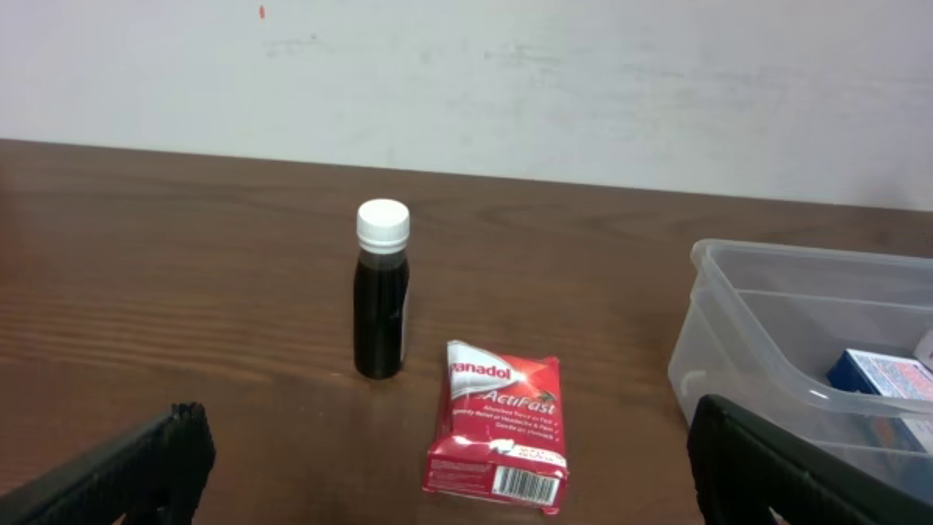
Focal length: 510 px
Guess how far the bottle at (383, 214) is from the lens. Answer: 28.1 cm.
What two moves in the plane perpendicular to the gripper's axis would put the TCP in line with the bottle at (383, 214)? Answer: Left 3.0 cm and down 3.6 cm.
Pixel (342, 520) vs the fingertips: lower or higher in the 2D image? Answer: Lower.
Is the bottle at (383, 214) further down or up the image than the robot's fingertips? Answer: Up.
